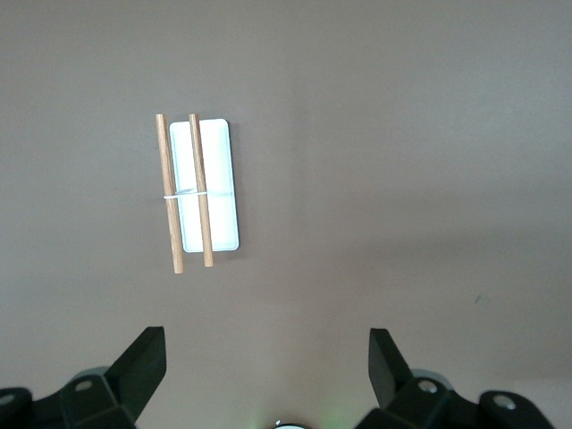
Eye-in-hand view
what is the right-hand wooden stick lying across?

the pale rectangular panel

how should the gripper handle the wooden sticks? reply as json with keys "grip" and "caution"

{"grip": "close the jaws gently across the sticks, not along their length", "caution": "lift slowly and don't tug at the thin white tie"}

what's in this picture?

two wooden sticks and a pale rounded rectangular panel with a thin white tie sit on a plain grey surface, with black gripper jaws at the bottom.

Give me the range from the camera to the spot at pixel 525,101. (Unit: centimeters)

59.7

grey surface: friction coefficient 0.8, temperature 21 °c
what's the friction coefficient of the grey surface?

0.8

